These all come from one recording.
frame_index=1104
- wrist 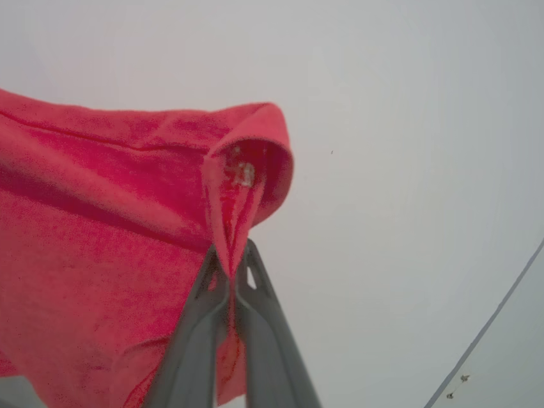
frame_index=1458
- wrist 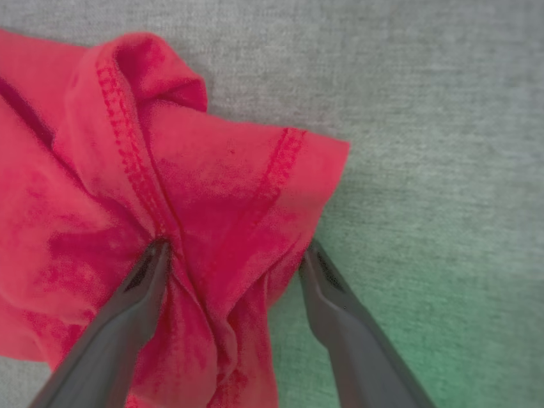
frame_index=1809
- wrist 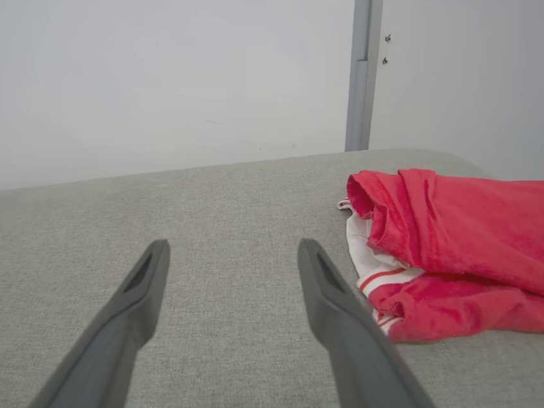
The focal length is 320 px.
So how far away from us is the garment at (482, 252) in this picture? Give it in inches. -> Depth: 8.8 inches.
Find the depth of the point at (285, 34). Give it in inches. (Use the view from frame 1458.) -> 3.7 inches, roughly.
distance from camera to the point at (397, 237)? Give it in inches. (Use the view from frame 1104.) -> Somewhere near 14.2 inches.
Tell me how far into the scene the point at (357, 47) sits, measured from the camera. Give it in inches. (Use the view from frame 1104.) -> The camera is 15.6 inches from the point at (357, 47).
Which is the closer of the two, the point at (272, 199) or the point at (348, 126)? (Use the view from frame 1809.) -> Pretty sure it's the point at (272, 199).
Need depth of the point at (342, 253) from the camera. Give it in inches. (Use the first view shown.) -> Around 14.5 inches.
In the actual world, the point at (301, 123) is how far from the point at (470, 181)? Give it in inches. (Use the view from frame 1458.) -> The distance is about 1.8 inches.
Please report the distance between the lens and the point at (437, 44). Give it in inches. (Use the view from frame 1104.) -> 15.8 inches.
